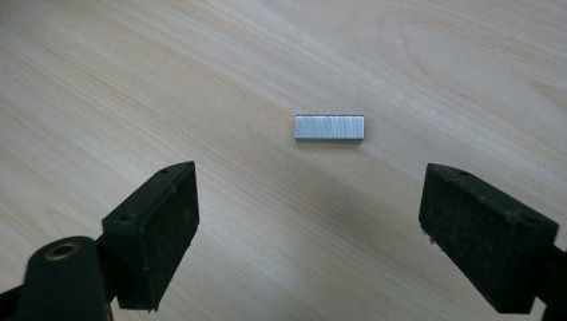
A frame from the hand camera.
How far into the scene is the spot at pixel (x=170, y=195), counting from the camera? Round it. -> 0.08 meters
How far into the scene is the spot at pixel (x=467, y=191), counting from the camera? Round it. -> 0.08 meters
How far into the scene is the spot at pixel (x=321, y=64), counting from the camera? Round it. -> 0.16 meters
